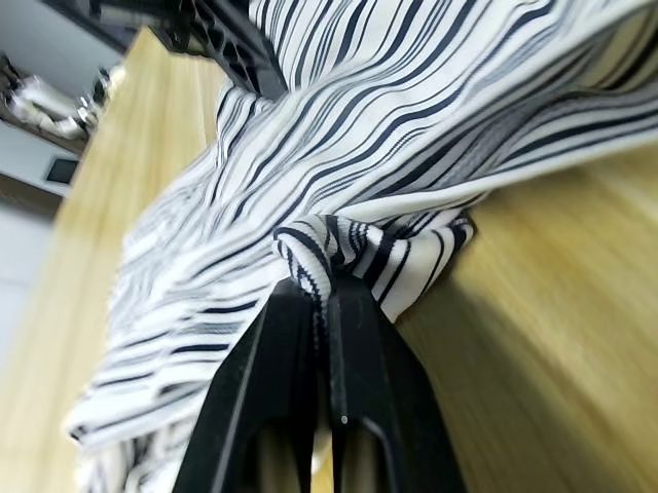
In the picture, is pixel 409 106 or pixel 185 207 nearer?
pixel 409 106

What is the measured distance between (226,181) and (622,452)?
20.2 cm

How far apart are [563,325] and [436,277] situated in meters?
0.04

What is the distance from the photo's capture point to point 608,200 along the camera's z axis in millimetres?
84

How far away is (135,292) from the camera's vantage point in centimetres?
22.4

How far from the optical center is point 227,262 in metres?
0.14

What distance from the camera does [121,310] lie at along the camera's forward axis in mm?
236

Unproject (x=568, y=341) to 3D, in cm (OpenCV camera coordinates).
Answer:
(6.3, 2.1, 8.3)

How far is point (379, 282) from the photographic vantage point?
0.300ft

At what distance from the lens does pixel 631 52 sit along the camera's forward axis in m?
0.07

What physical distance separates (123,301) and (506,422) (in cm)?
26.6

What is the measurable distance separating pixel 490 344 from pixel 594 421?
0.03 m

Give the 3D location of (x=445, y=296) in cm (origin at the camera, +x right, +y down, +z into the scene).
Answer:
(3.8, 1.1, 10.4)

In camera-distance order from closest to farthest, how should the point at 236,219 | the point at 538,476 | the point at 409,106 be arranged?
1. the point at 538,476
2. the point at 409,106
3. the point at 236,219

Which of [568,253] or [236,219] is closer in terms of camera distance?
[568,253]

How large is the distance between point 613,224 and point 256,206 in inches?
4.99

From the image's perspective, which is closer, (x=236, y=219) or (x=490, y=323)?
(x=490, y=323)

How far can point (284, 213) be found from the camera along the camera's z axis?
5.24 inches

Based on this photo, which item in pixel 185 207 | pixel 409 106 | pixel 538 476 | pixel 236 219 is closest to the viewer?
pixel 538 476

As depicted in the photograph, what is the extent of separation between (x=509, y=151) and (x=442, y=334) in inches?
2.26

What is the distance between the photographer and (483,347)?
0.09m

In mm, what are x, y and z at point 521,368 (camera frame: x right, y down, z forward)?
(53, 29, 87)

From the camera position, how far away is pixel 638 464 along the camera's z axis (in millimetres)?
67
